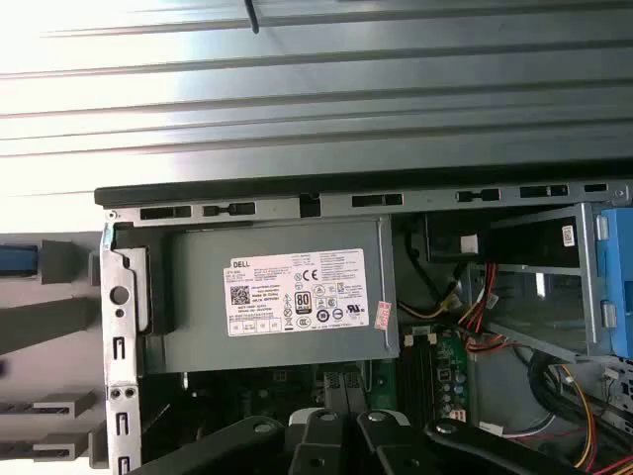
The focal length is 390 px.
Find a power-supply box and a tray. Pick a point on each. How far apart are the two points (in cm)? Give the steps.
Power-supply box: pixel (278, 291), depth: about 21.5 cm
Tray: pixel (618, 287), depth: about 20.9 cm
Difference in the image plane: about 18.4 cm
Depth difference = 21.5 - 20.9 = 0.6 cm
Distance = sqrt(difference in the image plane^2 + depth difference^2) = sqrt(18.4^2 + 0.6^2) = 18.4 cm
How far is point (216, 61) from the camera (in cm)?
38.0
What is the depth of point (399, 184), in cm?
20.8
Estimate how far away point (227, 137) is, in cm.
37.8
